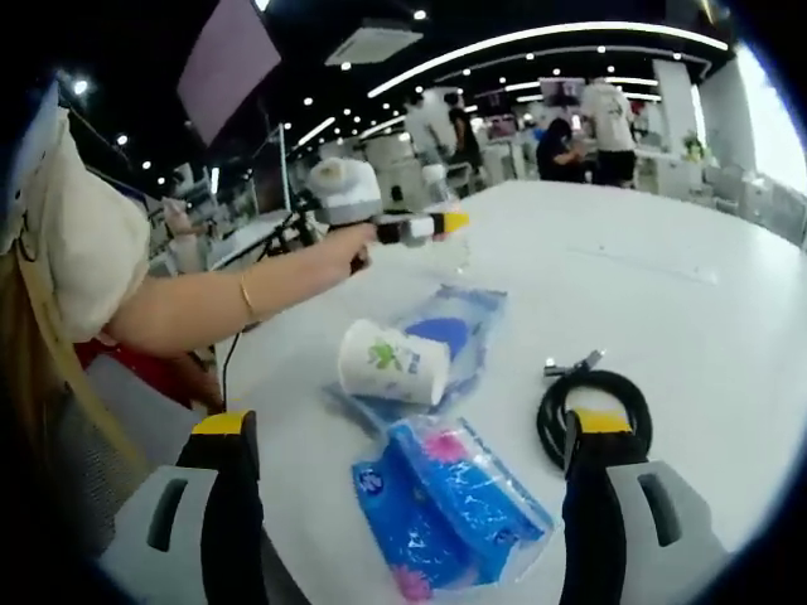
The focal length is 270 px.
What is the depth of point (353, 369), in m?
0.21
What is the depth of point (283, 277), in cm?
24.5
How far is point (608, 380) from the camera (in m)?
0.18
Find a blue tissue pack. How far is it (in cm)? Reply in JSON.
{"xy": [455, 523], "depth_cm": 11.2}
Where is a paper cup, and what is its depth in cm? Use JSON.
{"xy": [387, 364], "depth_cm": 20.1}
